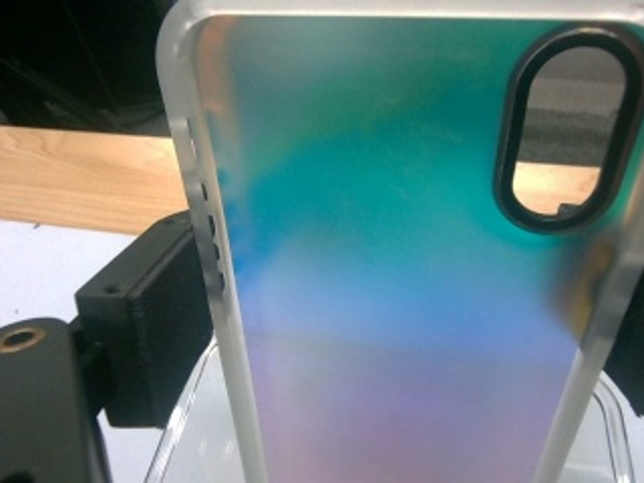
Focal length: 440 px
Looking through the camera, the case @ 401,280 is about 7.9 cm away.
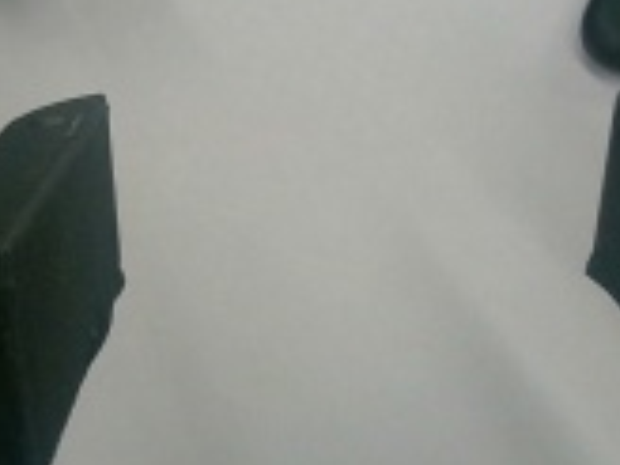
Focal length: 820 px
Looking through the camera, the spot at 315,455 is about 19.0 cm away.
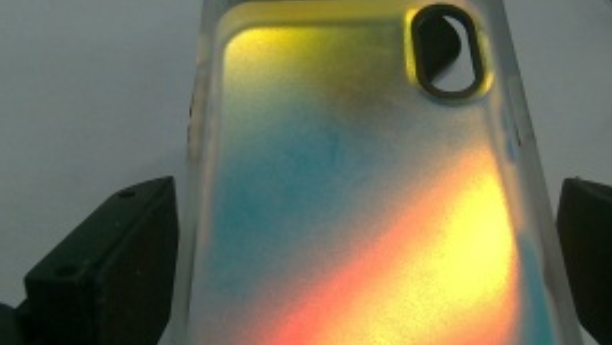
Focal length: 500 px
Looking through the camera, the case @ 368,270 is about 8.4 cm away.
